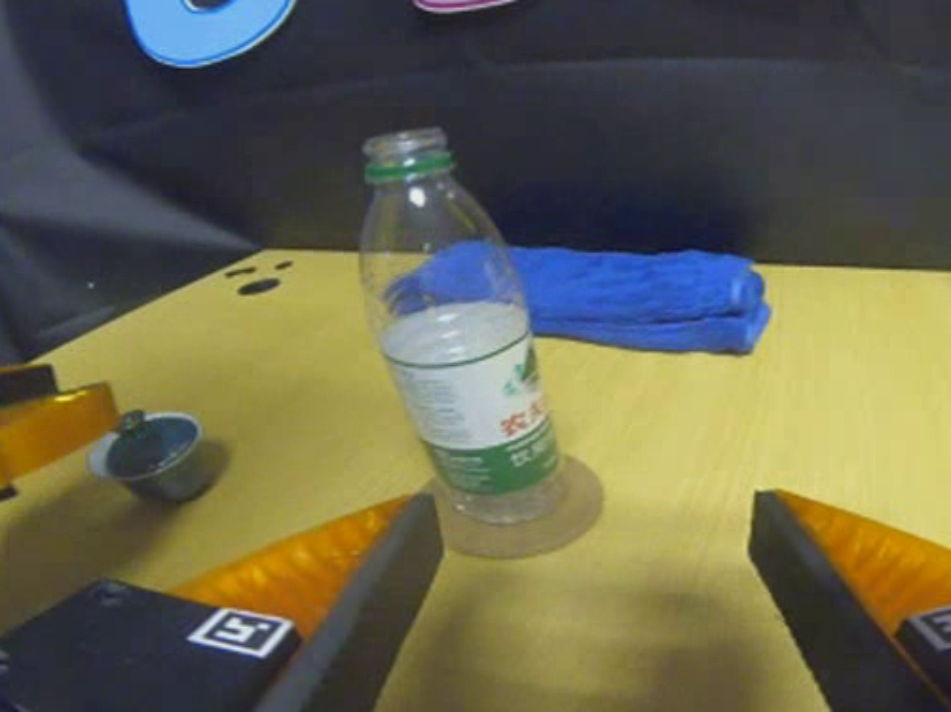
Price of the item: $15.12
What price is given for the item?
$15.12

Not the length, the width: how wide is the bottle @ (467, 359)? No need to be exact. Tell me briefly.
Close to 65 millimetres.

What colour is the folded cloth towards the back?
The folded cloth is blue.

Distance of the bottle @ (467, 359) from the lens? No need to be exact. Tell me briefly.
Roughly 251 millimetres from the viewpoint.

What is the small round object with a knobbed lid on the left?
It looks like a small lidded cup or bowl.

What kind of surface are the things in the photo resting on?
They are resting on a light yellowish tabletop that looks like wood.

